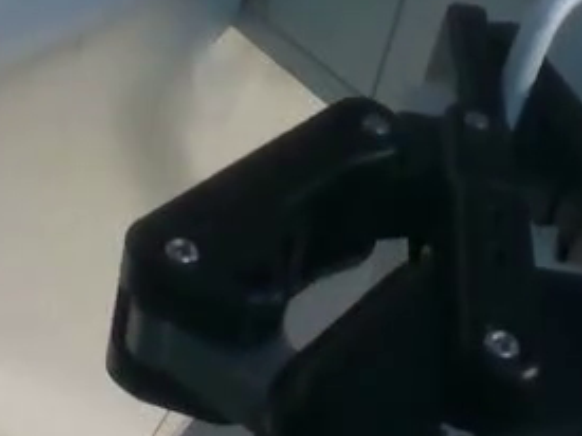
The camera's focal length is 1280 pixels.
> Report the point-to-point distance between the surface at x=51, y=140 and the surface at x=398, y=5. (Unit: cm)
16.9 cm.
> What's the depth of the surface at x=60, y=125 in this frame (cm)?
58.7 cm.
> Which of these is closer to the viewer: the surface at x=123, y=11 or the surface at x=85, y=420?
The surface at x=123, y=11.
> Which one's nearer, the surface at x=51, y=140 or the surface at x=246, y=132?
The surface at x=51, y=140.
> What's the depth to the surface at x=7, y=356 (cm)?
66.0 cm.
> From this vantage point, how far off is the surface at x=398, y=5 (cm)?
55.3 cm.
> Distance of the surface at x=7, y=356 relative to the surface at x=85, y=420 (cm)?
9.5 cm.
